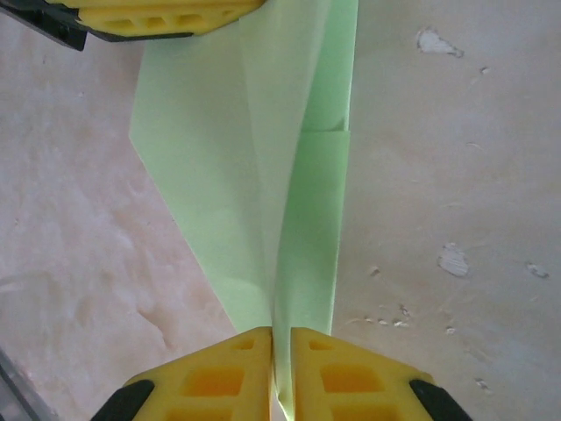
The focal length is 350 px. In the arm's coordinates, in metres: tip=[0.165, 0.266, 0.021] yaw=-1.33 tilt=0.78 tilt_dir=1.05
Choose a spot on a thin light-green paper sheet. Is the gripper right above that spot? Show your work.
Thin light-green paper sheet: pixel (228, 175)
Where the gripper would land: (307, 333)
Gap right in the image: about -0.033 m
Gap up in the image: about 0.051 m
Image right, in the arm's axes = (cos(yaw), sin(yaw)) = (cos(-1.33), sin(-1.33)) = (0.238, -0.971)
Image up, in the arm's axes = (-sin(yaw), cos(yaw)) = (0.971, 0.238)
Move = gap right * image right + gap up * image up = -0.033 * (0.238, -0.971) + 0.051 * (0.971, 0.238) = (0.042, 0.044) m
Goal = tip + move = (0.165, 0.266) + (0.042, 0.044) = (0.207, 0.310) m
Distance to move = sqrt(0.042^2 + 0.044^2) = 0.061 m
Lined up (within 0.02 m)? 0.061 >= 0.02, so no
